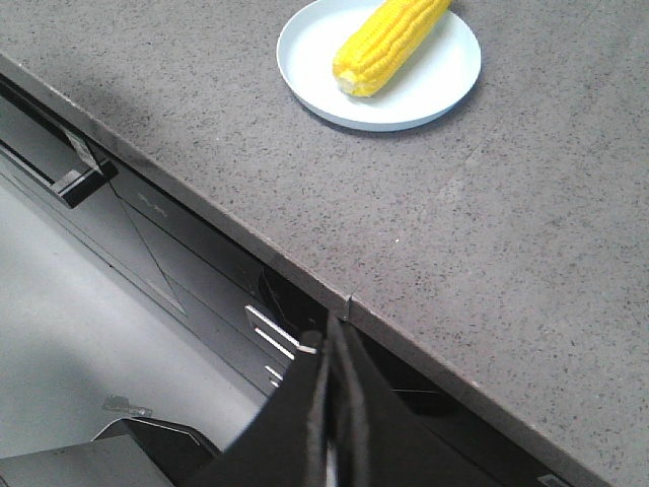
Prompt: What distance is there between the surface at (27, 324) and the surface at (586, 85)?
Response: Approximately 1249 mm.

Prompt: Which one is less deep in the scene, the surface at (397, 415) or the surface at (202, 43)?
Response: The surface at (397, 415).

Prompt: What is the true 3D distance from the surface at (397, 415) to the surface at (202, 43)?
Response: Approximately 480 mm.

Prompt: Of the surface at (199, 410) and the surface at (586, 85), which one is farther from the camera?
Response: The surface at (199, 410).

